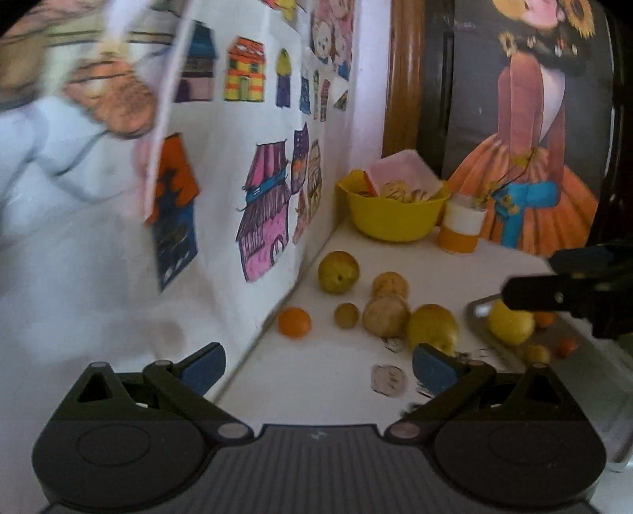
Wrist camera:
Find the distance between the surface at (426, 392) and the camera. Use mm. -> 238 mm
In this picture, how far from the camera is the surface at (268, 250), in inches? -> 9.9 in
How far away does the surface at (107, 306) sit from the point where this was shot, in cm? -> 10.6 cm
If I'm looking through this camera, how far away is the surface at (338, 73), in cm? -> 38.7 cm
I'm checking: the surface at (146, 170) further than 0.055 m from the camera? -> yes
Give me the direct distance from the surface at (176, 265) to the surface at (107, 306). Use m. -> 0.050 m
